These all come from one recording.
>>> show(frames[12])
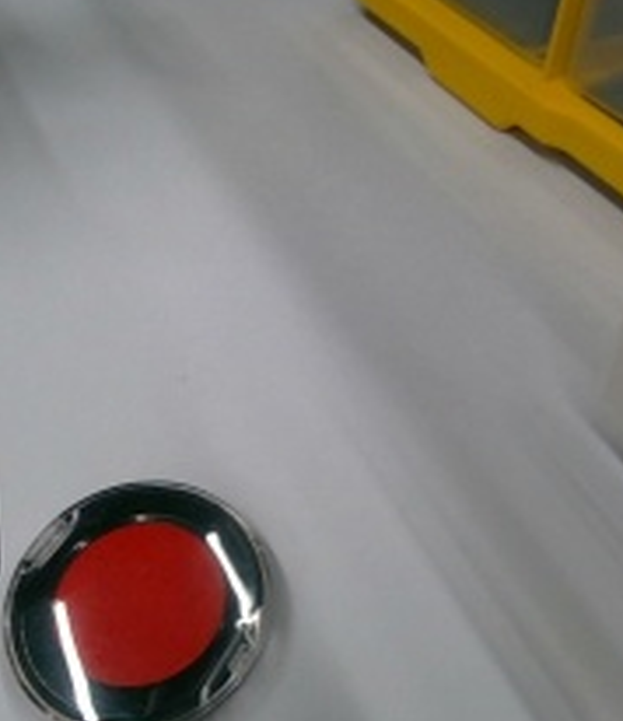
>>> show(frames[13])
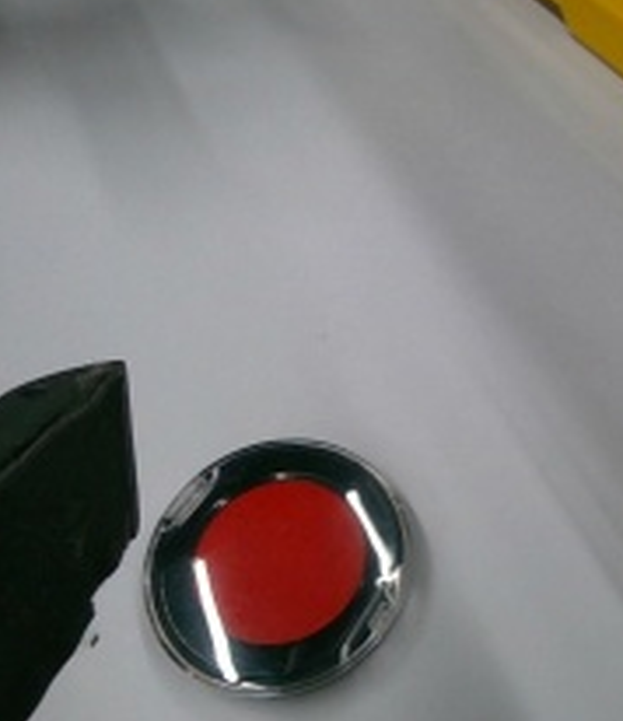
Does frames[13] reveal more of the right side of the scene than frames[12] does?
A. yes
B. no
B
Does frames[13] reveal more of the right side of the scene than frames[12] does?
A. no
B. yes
A
